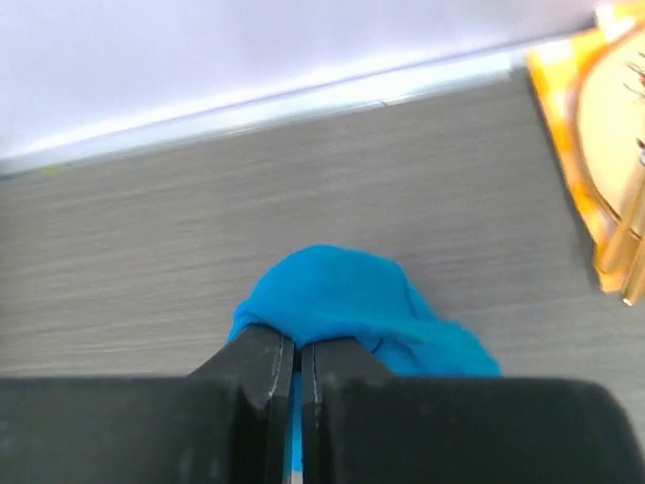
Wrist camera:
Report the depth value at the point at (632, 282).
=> 36.1 centimetres
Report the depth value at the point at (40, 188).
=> 55.3 centimetres
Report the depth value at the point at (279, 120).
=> 48.0 centimetres
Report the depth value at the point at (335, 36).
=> 40.4 centimetres
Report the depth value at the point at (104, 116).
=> 50.8 centimetres
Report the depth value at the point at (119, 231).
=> 51.5 centimetres
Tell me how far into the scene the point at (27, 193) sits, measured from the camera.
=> 55.7 centimetres
